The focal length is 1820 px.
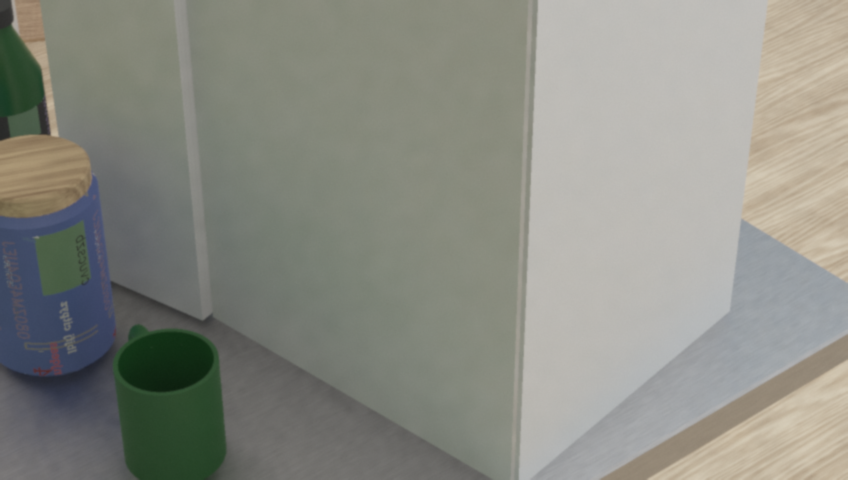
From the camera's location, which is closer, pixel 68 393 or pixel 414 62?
pixel 414 62

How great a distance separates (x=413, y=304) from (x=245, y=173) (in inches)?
5.85

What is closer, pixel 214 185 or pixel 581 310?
pixel 581 310

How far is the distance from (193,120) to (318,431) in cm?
21.9

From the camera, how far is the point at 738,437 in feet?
6.977

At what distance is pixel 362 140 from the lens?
1087 millimetres

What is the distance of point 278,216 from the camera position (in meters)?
1.180

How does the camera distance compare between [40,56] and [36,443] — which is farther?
[40,56]

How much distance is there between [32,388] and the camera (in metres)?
1.225

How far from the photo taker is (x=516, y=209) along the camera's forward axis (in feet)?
3.356

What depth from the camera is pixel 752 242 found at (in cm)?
136.1

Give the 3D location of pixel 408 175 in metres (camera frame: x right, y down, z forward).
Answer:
(-0.009, -0.038, 1.073)

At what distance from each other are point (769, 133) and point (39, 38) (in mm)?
1146

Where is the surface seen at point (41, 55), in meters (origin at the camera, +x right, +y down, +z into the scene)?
(-0.598, -0.288, 2.852)

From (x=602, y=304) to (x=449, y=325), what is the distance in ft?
0.326

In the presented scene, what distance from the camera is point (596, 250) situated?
1.102 metres

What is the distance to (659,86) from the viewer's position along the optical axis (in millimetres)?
1083
